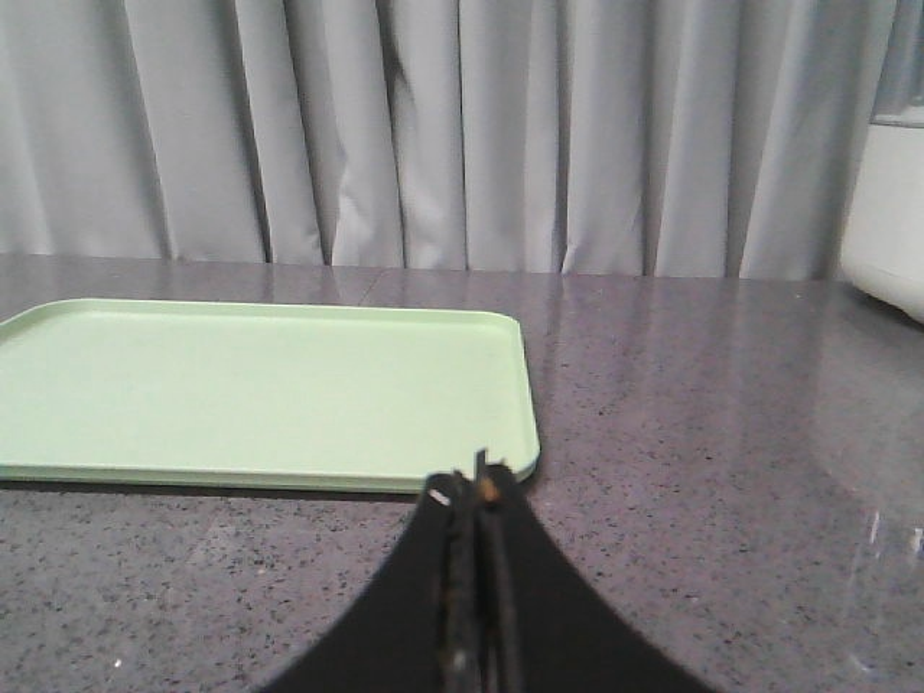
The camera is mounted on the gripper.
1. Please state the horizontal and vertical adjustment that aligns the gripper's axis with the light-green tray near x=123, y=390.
left by 205 millimetres and down by 114 millimetres
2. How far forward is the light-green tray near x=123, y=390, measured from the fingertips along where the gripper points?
290 millimetres
